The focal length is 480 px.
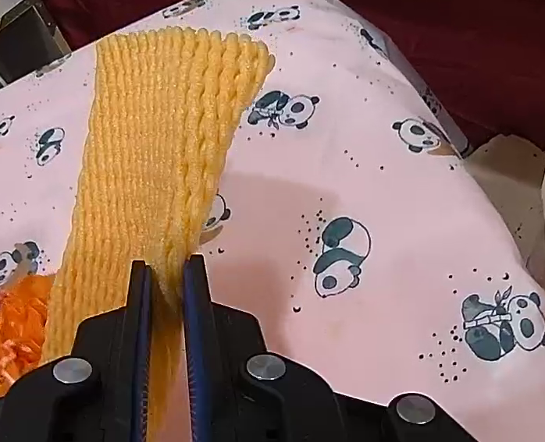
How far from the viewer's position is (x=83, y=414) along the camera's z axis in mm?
70

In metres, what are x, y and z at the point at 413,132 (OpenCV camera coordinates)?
(0.063, -0.037, 0.206)

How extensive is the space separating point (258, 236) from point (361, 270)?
4.7 centimetres

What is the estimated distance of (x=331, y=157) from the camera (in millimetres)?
213

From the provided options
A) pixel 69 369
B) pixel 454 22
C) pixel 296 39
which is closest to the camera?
pixel 69 369

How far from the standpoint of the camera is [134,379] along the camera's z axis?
77 millimetres

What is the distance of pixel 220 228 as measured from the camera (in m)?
0.211

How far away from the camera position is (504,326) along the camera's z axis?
0.490 feet

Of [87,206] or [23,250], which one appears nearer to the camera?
[87,206]

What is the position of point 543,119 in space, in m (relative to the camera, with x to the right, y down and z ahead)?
(0.259, -0.082, 0.396)

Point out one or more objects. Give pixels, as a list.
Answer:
- foam net (165,130)

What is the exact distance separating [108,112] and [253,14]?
19.4 centimetres

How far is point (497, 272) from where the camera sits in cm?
16.1

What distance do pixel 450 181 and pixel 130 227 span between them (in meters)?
0.127

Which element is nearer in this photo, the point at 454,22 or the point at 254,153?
the point at 254,153

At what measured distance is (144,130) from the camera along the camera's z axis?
0.437ft

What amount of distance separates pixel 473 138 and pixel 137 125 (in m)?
0.453

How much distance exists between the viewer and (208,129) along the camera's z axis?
12.8 centimetres
